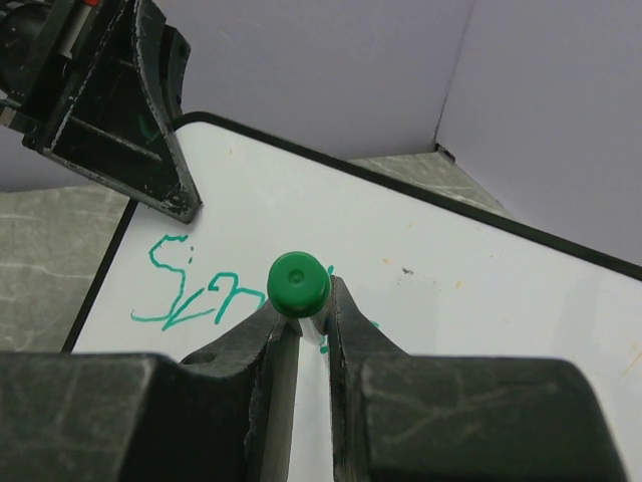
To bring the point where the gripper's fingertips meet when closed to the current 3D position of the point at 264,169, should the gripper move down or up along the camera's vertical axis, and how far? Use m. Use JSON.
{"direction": "up", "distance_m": 0.054}

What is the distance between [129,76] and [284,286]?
17.8cm

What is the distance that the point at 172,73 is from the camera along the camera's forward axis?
23.4 cm

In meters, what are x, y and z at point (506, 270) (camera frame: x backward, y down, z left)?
(-0.174, 0.014, -0.078)

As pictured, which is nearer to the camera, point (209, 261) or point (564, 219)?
point (209, 261)

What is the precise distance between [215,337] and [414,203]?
4.64 inches

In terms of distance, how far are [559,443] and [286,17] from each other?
593 mm

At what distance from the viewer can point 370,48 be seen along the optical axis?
1.955ft

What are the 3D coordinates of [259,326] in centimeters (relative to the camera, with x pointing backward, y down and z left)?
(-9.7, 2.2, 1.7)

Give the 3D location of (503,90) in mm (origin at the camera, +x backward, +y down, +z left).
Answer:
(-579, -218, -257)

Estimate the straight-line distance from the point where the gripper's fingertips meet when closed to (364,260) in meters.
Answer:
0.045

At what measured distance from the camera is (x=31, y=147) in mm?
207

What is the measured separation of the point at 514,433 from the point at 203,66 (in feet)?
1.933

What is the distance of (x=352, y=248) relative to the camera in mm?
189

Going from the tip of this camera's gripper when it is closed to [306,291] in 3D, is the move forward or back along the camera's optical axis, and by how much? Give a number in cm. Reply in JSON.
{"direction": "back", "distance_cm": 5.5}

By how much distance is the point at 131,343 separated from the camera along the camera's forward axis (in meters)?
0.205

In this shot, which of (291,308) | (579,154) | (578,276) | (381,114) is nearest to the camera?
(291,308)

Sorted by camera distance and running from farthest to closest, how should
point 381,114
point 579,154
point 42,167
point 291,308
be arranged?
1. point 381,114
2. point 42,167
3. point 579,154
4. point 291,308

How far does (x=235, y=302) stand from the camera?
19.7 cm

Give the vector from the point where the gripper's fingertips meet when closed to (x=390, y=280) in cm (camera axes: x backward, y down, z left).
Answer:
(-3.4, 0.1, -3.4)

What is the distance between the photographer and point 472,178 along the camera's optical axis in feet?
2.189

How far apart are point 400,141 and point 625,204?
378mm

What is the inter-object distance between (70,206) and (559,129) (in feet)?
2.066

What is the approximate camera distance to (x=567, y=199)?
50.5 centimetres

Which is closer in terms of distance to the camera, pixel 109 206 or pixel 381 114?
pixel 109 206

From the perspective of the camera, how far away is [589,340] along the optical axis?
0.534ft

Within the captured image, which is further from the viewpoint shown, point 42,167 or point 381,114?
point 381,114
